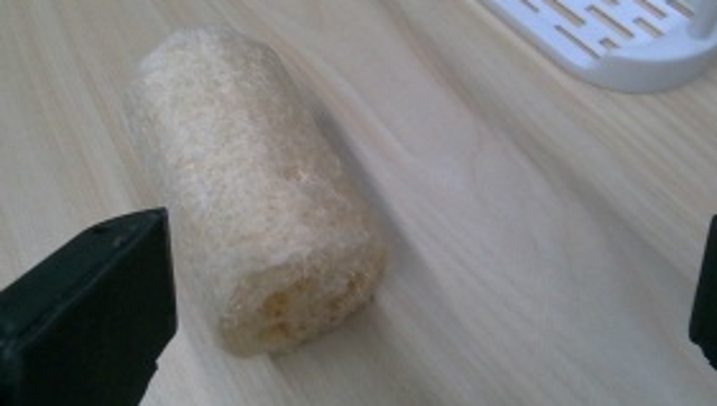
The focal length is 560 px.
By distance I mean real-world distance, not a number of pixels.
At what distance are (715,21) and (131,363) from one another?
7.61 inches

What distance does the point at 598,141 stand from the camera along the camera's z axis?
182 millimetres

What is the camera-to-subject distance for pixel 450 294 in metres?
0.161

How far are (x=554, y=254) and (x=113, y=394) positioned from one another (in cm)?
12.9

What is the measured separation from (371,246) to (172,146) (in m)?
0.056

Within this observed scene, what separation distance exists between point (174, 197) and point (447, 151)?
0.090m

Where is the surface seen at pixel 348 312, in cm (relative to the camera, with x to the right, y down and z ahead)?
(-0.3, 3.0, 15.3)

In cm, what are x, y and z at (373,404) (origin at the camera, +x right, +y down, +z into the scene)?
(0.4, 5.3, 14.8)

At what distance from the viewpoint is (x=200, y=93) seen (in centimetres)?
14.5

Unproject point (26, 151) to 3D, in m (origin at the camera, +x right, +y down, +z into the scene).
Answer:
(-0.120, -0.019, 0.203)

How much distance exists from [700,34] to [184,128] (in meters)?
0.166

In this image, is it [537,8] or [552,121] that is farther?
[537,8]

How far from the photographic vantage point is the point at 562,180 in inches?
6.94

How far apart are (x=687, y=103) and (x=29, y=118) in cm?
23.9

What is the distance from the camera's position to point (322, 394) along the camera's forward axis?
5.92 inches

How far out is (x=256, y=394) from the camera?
152 millimetres

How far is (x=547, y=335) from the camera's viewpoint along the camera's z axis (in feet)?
0.500

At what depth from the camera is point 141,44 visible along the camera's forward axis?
226 mm

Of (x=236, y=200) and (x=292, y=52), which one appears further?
(x=292, y=52)

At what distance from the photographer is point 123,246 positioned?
75 millimetres

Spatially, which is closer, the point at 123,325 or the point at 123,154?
the point at 123,325

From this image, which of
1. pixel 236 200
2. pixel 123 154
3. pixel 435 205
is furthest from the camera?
pixel 123 154

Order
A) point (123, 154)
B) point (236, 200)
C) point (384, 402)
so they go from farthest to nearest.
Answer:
point (123, 154) → point (384, 402) → point (236, 200)
